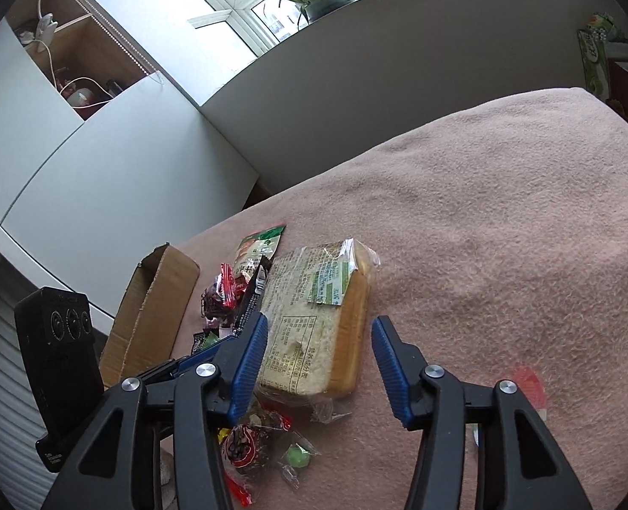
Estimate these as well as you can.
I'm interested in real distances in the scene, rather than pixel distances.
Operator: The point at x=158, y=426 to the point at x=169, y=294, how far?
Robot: Approximately 0.287 m.
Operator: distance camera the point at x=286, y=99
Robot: Approximately 0.619 m.
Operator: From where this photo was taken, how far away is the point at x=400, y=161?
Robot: Approximately 0.241 m.
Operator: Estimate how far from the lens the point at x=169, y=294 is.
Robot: Approximately 0.313 m.
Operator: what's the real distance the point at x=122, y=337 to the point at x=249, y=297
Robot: Approximately 0.346 m.
